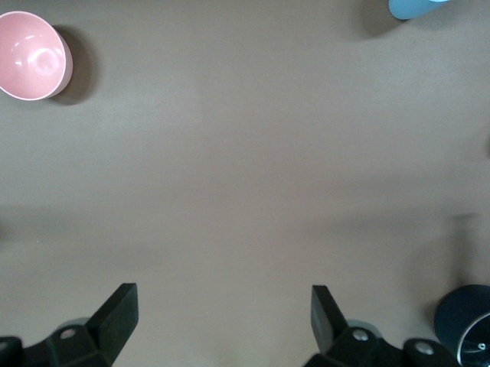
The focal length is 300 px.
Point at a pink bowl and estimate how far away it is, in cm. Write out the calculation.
Pixel: (31, 55)
Edge pixels: (36, 15), (36, 99)
Span in pixels = 99 - 15 = 84 px
True span ≈ 13.3 cm
Distance from the camera = focal length × true span / span in pixels = 300 × 13.3 / 84 = 47.5 cm
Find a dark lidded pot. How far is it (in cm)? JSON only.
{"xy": [467, 321], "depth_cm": 51.0}
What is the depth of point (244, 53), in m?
0.514
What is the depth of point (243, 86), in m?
0.524
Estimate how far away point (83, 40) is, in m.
0.518
